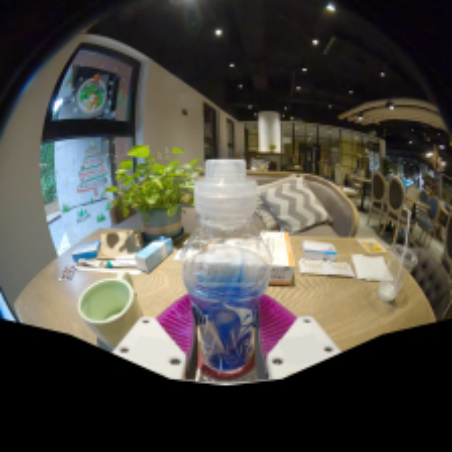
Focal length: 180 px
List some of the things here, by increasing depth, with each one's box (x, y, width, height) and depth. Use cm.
- light green mug: [79, 272, 64, 77], 22.5 cm
- blue and white box: [135, 236, 39, 36], 38.8 cm
- toothpaste tube: [105, 258, 32, 10], 39.8 cm
- blue and white box: [73, 242, 28, 20], 40.1 cm
- white and orange box: [260, 230, 35, 57], 40.2 cm
- blue and white box: [303, 240, 34, 22], 41.8 cm
- green potted plant: [105, 145, 97, 97], 43.0 cm
- gray sofa: [246, 172, 113, 64], 98.7 cm
- gray zigzag cushion: [260, 178, 71, 54], 113.3 cm
- wooden chair: [335, 163, 22, 35], 306.6 cm

